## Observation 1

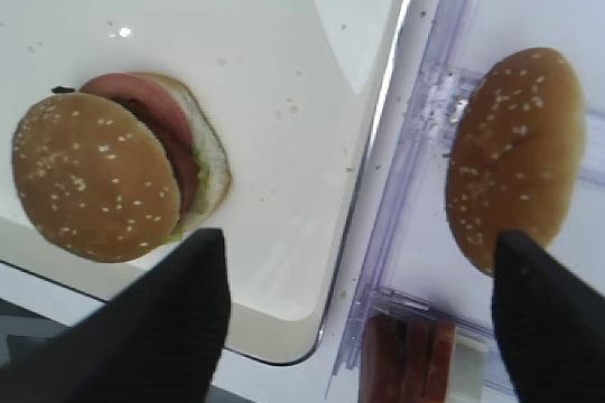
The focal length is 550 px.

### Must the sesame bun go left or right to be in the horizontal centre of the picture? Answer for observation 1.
Left

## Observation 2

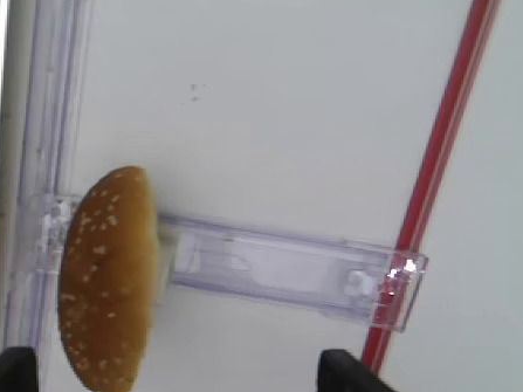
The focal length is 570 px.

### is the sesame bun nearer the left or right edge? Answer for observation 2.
Left

